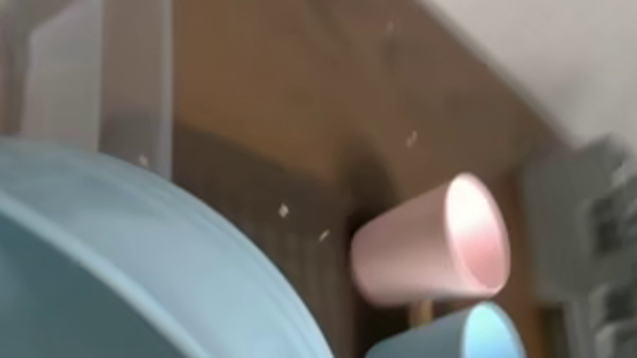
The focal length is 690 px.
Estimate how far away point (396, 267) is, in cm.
42.9
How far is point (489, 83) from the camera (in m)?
0.76
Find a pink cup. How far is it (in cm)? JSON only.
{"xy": [428, 251], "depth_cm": 41.0}
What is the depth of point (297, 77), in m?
0.47
